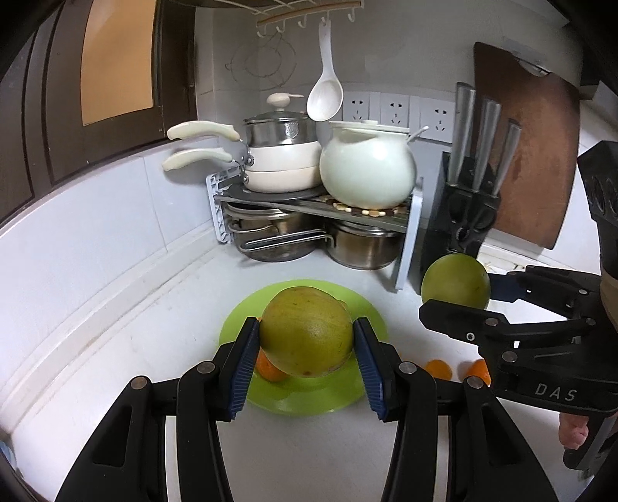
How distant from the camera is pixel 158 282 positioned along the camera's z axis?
39.9 cm

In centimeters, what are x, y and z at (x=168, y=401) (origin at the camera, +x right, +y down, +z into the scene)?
(-4.6, 4.7, 6.0)

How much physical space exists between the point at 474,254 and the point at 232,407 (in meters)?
0.378

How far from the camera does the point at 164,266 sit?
0.408 metres

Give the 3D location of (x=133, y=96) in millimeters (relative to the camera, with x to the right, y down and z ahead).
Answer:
(-347, -331, 292)

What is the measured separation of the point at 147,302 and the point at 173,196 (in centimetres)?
20.7

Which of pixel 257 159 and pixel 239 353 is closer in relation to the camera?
pixel 239 353

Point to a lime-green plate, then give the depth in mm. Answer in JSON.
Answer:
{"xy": [309, 398], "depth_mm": 227}

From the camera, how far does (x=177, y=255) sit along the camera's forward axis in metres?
0.432

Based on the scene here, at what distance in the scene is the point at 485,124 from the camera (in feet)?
0.570

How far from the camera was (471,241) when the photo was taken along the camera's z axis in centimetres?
28.7

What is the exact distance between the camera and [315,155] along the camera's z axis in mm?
397

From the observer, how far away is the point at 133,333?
303mm

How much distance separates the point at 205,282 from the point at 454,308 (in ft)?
1.347

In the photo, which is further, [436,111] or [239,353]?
[436,111]

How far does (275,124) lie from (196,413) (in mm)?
417

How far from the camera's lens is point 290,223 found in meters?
0.419

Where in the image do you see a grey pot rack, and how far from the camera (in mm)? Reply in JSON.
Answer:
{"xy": [406, 251], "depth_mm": 322}

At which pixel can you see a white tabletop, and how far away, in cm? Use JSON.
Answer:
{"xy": [162, 309], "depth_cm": 35.4}
